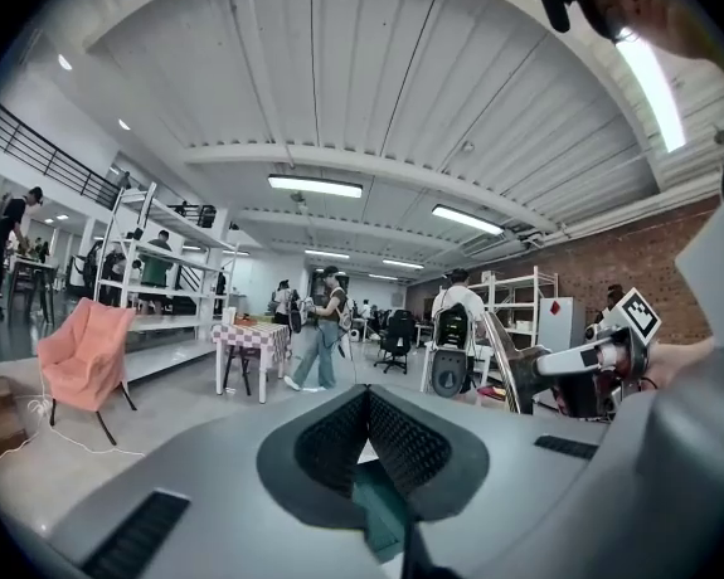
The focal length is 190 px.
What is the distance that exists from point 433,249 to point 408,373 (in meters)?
3.087

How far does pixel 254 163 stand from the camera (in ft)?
7.037

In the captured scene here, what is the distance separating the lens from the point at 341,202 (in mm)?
3129

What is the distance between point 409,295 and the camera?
5335mm

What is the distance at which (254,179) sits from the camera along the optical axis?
253.5 centimetres

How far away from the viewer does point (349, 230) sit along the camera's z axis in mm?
3860

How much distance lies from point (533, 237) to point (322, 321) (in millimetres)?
3547

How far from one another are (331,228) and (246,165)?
1.991 m

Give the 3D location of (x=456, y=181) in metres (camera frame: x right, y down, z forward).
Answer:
(1.183, -1.368, 2.055)

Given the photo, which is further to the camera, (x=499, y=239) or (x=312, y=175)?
(x=499, y=239)

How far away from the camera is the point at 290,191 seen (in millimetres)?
2890

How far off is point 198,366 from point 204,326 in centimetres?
100.8

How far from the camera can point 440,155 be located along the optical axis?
1782mm

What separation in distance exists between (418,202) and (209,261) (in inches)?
148.24

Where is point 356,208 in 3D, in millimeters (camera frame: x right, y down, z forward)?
(-98, -1485, 3308)

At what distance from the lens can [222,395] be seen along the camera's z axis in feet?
5.357

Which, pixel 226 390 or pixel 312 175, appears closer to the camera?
pixel 226 390

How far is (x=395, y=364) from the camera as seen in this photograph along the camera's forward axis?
11.672 ft

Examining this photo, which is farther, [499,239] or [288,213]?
[288,213]

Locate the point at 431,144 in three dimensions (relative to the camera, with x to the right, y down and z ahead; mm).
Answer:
(722, -1550, 1653)

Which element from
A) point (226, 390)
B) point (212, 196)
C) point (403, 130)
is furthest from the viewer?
point (212, 196)

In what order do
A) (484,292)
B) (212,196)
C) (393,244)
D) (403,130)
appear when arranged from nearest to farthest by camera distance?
(403,130) < (212,196) < (484,292) < (393,244)

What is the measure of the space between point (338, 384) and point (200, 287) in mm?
2901
